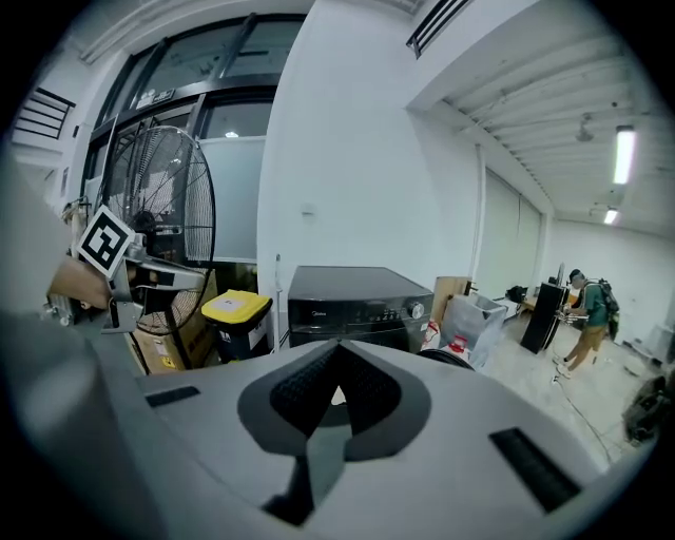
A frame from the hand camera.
Between the point at [301, 151] and the point at [256, 166], the lens is nearest to the point at [301, 151].
Of the point at [332, 141] and the point at [420, 266], the one in front from the camera's view is the point at [332, 141].
The depth of the point at [287, 266] is 123 cm.
The camera is separated from the point at [270, 155] by 101 cm.
The 3D distance between the point at [287, 266] and the point at [256, 166] comes to 102 cm.
In the real scene, the point at [270, 155] and the point at [299, 208] are separated by 47 cm, point to point.
The point at [299, 208] appears at a camera distance of 115 cm.
